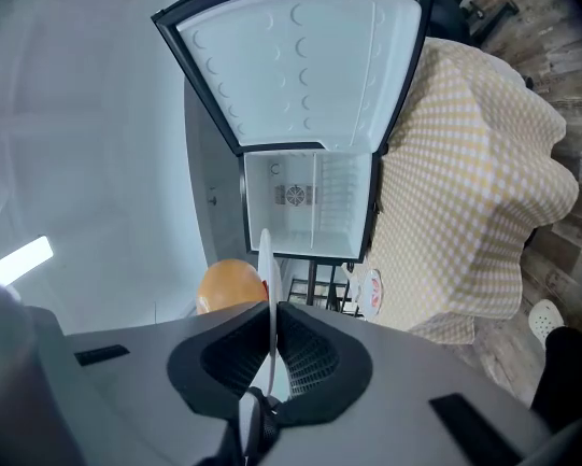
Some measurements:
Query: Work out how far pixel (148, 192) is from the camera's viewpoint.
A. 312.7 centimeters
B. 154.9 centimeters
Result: B
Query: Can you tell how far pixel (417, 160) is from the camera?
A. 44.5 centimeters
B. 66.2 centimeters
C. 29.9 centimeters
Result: C
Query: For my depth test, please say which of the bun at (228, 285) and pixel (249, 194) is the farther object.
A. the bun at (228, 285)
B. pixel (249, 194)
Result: B
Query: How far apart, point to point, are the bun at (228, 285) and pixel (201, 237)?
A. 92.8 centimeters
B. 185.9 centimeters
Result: B
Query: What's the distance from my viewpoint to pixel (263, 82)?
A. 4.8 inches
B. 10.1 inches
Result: B
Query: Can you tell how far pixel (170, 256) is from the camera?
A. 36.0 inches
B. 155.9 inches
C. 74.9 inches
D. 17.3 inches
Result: C
